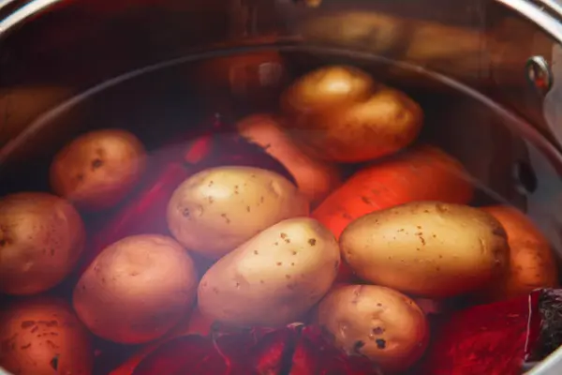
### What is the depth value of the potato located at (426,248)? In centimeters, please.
53.4 cm

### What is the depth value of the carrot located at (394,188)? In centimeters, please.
59.5 cm

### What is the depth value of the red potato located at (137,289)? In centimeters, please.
53.7 cm

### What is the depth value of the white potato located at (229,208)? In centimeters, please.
55.5 cm

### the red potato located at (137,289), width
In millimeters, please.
56 mm

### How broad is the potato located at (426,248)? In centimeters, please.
5.0 cm

